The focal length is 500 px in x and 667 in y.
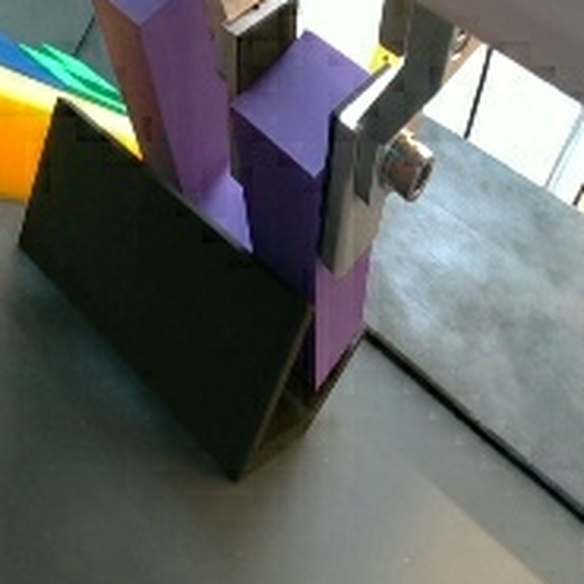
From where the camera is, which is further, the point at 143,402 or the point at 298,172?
the point at 143,402

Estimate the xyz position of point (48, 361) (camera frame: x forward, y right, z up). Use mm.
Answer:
(149, -75, -16)

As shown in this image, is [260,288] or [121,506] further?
[260,288]

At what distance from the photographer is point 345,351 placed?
214 mm

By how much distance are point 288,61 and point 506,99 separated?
0.52 meters

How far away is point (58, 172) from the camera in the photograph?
184 millimetres

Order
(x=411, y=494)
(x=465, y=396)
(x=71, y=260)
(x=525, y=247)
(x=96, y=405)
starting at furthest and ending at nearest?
(x=525, y=247) > (x=465, y=396) > (x=411, y=494) > (x=71, y=260) > (x=96, y=405)

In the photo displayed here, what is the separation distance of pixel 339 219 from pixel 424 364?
26.1 centimetres

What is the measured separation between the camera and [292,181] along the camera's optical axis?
125 mm

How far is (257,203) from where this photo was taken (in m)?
0.14

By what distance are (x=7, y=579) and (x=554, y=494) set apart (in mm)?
333

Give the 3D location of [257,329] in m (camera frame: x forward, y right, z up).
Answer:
(0.151, -0.011, -0.009)

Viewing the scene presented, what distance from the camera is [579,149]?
518mm

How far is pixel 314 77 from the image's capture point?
0.13 metres

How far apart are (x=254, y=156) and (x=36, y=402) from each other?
0.257 ft

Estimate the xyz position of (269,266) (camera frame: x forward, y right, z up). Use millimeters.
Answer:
(156, -7, 6)

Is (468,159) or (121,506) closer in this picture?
(121,506)

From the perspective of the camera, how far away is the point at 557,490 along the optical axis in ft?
1.07

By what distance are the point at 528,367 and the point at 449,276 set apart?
3.02 inches

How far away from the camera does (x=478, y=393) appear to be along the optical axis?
1.162ft

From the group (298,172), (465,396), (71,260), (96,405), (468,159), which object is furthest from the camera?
(468,159)

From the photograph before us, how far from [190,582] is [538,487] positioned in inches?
11.15

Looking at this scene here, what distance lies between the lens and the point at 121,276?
172 mm
